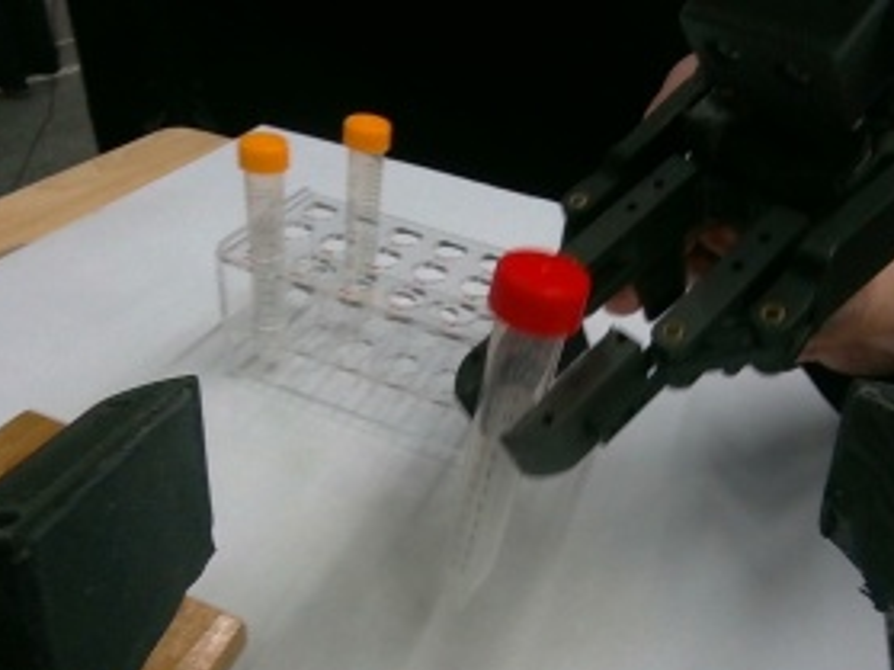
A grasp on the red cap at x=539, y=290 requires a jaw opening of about 20 millimetres.
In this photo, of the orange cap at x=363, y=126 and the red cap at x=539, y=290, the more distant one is the orange cap.
